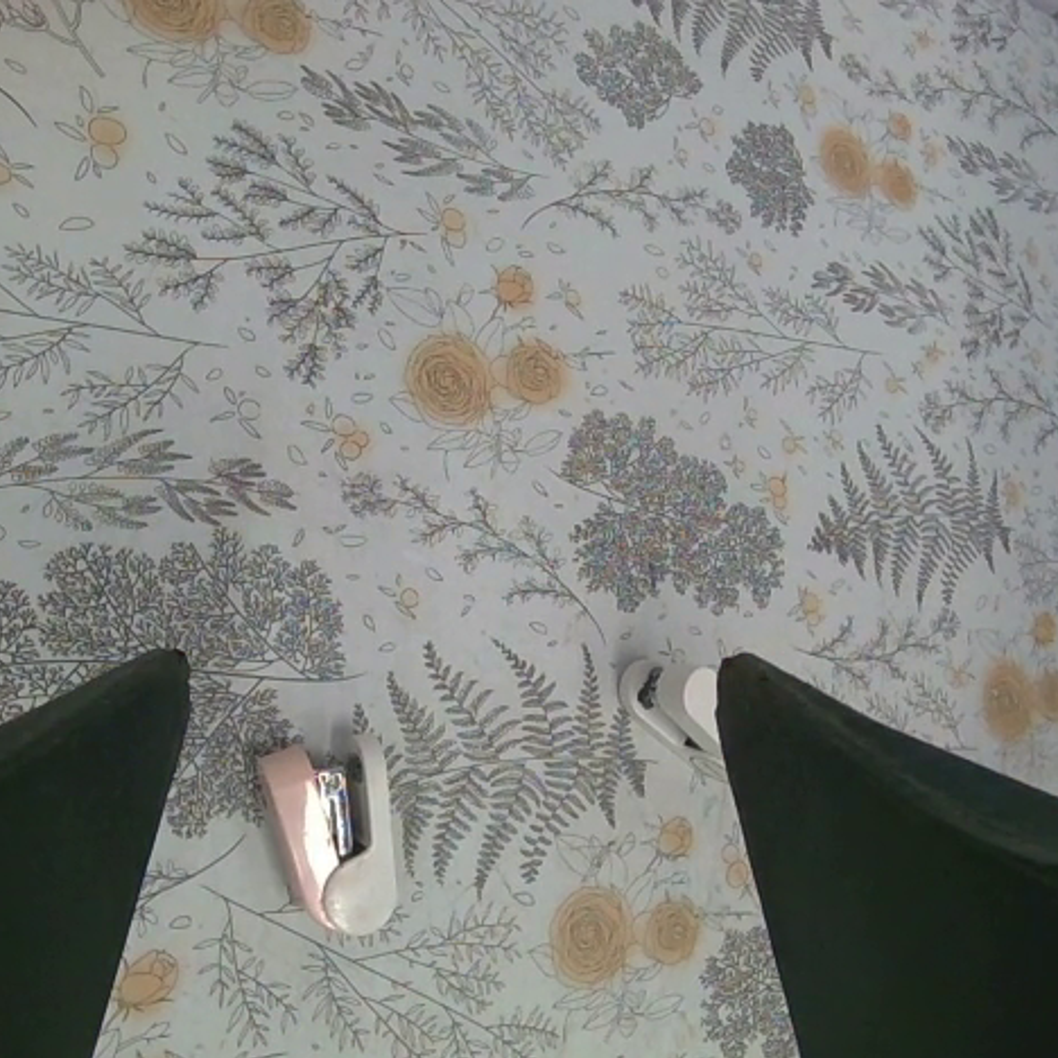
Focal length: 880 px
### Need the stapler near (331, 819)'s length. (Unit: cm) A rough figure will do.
6 centimeters, roughly.

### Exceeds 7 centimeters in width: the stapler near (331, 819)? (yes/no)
No

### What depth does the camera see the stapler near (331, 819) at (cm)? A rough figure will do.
30 centimeters from the camera.

